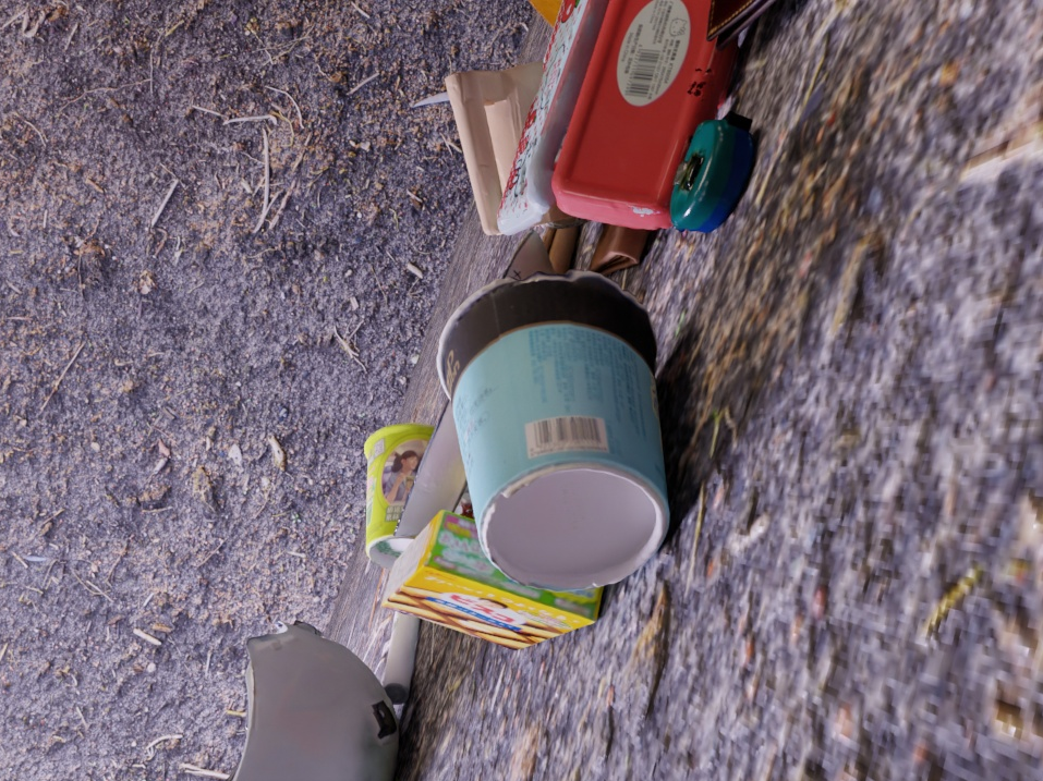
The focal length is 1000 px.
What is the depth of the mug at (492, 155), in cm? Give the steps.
Opposite edges: (476, 70), (499, 235)
Actual size ≈ 11.3 cm
Size in pixels = sqrt((499 - 476)^2 + (235 - 70)^2) = 167 px
Depth = focal length * actual size / size in pixels = 1000 * 11.3 / 167 = 67.7 cm
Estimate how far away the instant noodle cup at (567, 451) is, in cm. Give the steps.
Opposite edges: (555, 274), (555, 591)
Actual size ≈ 14.3 cm
Size in pixels = 591 - 274 = 317 px
Depth = focal length * actual size / size in pixels = 1000 * 14.3 / 317 = 45.1 cm
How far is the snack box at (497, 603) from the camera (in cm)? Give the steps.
Opposite edges: (399, 556), (595, 621)
Actual size ≈ 10.9 cm
Size in pixels = sqrt((595 - 399)^2 + (621 - 556)^2) = 206 px
Depth = focal length * actual size / size in pixels = 1000 * 10.9 / 206 = 52.9 cm
